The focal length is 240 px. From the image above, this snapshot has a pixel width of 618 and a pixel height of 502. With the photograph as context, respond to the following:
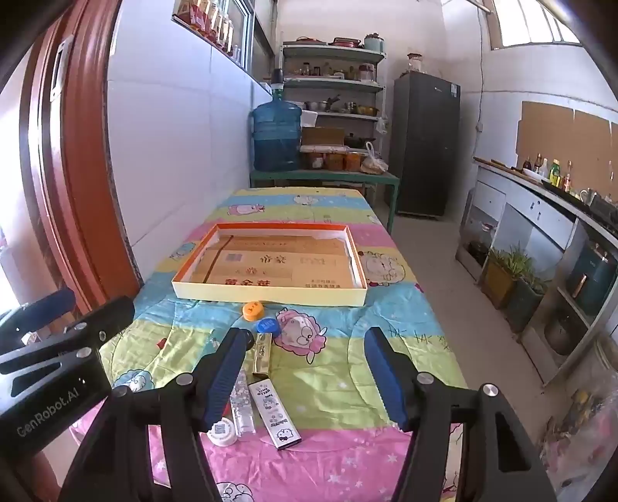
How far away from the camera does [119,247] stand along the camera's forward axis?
0.305m

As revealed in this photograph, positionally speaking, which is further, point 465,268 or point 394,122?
point 394,122

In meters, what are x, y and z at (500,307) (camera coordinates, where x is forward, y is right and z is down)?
(1.027, 1.130, 0.219)

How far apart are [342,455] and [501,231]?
4.821ft

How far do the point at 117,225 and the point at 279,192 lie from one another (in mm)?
641

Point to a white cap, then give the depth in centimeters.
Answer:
(222, 432), 17.4 centimeters

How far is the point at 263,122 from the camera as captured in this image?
3.439 feet

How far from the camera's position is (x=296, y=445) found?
17.9 cm

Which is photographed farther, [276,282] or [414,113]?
[414,113]

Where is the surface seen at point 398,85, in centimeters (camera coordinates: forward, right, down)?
(166.3, 89.8, -180.7)

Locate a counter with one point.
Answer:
(541, 201)

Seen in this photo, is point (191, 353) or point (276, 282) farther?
point (276, 282)

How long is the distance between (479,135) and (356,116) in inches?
48.54

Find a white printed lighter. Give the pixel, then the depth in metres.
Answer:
(274,413), 0.199 metres

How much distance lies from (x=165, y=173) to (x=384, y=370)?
0.537 m

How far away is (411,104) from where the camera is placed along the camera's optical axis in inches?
62.40

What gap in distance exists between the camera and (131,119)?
26.4 cm

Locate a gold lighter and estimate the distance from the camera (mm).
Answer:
[262, 353], 253 mm

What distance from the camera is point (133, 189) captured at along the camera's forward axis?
319 mm

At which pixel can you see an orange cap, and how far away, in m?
(253, 311), 0.318 m

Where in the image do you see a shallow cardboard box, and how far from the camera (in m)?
[270,295], 0.336 m

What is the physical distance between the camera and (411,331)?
30.4cm

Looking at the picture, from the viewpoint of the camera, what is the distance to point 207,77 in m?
0.490
